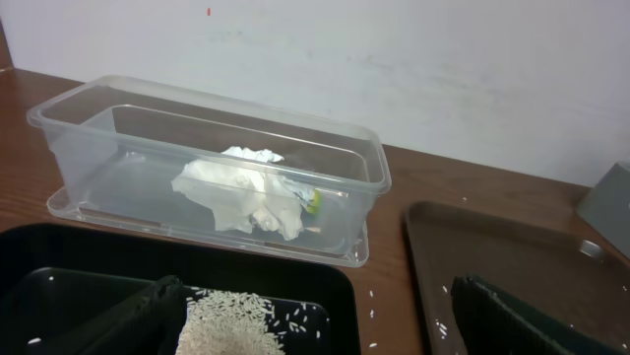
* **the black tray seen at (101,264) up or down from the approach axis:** down
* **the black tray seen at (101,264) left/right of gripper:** left
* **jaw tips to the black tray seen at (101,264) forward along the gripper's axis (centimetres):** 13.5
